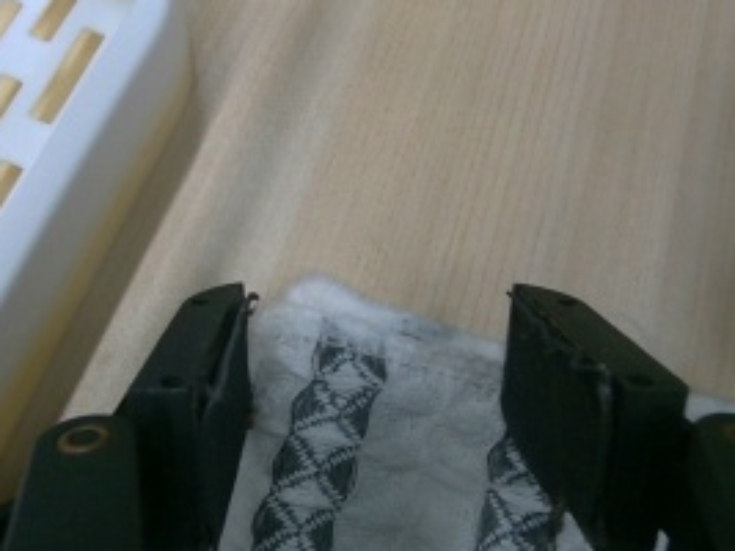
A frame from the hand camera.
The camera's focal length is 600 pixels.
Prompt: please estimate depth for the spot at <494, 84>
a. 7.2 cm
b. 13.7 cm
c. 3.8 cm
Response: b

Prompt: Depth estimate for the spot at <282, 183>, please.
a. 12.3 cm
b. 7.6 cm
Response: a

Prompt: Is the spot at <582, 505> at less than 3 cm from the camera?
a. No
b. Yes
Response: a

Prompt: How much distance separates the camera from the spot at <419, 50>?
a. 9.7 cm
b. 4.8 cm
c. 13.7 cm
d. 6.8 cm
Response: c

Prompt: Let me know the depth of the spot at <158, 425>.
a. 11.3 cm
b. 6.7 cm
Response: b

